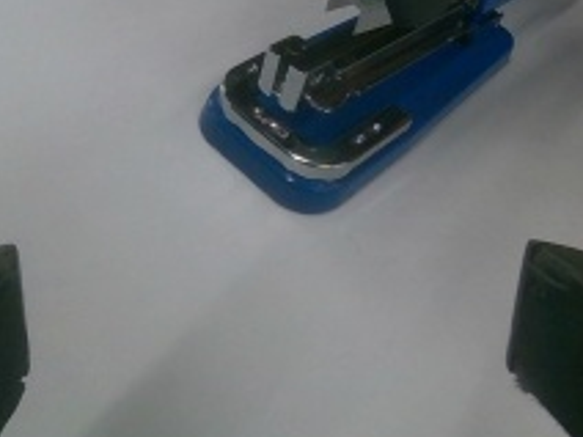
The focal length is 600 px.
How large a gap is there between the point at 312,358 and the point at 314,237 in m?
0.040

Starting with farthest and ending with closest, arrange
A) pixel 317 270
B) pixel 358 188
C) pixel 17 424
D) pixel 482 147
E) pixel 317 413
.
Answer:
pixel 482 147 → pixel 358 188 → pixel 317 270 → pixel 317 413 → pixel 17 424

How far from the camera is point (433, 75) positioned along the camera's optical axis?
0.749 ft

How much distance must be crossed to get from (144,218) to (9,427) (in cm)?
7.0

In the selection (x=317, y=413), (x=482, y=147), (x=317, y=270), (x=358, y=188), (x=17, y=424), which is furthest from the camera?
(x=482, y=147)

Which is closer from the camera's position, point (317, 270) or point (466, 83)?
point (317, 270)

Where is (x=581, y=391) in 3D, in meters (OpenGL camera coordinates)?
(0.038, -0.023, -0.083)

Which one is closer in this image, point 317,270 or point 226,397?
point 226,397

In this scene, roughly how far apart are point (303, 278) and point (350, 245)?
0.81 inches

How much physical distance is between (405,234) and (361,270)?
0.072 ft

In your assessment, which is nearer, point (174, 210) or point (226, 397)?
point (226, 397)

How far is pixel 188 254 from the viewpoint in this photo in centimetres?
17.3

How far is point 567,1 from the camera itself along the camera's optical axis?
30.5 cm

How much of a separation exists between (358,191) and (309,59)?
0.048m

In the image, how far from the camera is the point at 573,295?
84 mm

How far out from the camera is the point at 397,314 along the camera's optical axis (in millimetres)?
178

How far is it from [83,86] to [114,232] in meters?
0.063

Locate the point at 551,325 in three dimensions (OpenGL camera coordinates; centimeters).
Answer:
(3.5, -1.5, -8.7)

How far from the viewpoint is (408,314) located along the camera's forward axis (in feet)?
0.586

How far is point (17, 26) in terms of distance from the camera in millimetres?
215

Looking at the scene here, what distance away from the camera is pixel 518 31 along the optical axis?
28.1 centimetres

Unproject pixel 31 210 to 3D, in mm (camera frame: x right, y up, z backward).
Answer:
(-77, 3, -169)

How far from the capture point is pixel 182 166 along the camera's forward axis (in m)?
0.192
